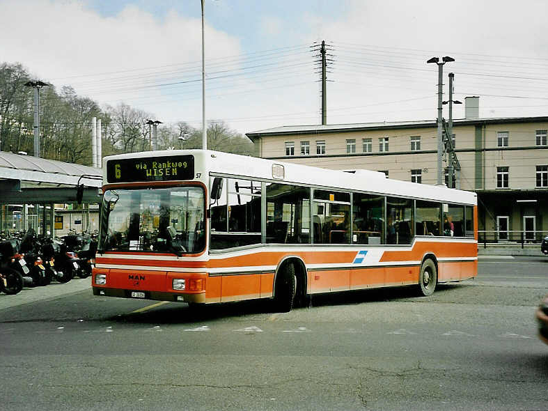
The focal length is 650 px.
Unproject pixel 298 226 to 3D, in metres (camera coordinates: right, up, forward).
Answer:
(0.46, -0.39, 12.17)

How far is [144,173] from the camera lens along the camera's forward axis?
425 inches

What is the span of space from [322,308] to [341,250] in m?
1.25

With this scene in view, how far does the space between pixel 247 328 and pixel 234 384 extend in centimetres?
373

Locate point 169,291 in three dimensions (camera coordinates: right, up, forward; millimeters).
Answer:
(-1648, -1357, 10193)

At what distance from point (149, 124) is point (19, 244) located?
24045mm

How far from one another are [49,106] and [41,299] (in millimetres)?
32579

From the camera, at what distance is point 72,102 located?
152 ft

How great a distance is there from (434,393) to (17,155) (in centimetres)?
1860

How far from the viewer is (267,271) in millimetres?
11337

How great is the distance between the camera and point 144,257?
34.6 ft

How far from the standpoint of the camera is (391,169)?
62878mm

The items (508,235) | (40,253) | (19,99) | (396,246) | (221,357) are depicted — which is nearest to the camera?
(221,357)

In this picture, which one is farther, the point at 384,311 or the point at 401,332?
the point at 384,311

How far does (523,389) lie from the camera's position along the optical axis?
6.04 meters

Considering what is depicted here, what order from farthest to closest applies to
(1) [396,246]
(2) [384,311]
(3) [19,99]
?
(3) [19,99] → (1) [396,246] → (2) [384,311]

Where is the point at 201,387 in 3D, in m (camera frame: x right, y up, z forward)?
(-0.68, -1.71, 6.05)

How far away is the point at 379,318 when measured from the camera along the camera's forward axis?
11.3 m

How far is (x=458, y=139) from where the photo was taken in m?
59.9

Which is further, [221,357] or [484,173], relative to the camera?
[484,173]

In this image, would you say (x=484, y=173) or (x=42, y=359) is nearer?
(x=42, y=359)

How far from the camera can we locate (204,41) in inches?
1215

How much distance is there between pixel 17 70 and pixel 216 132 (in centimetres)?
1288
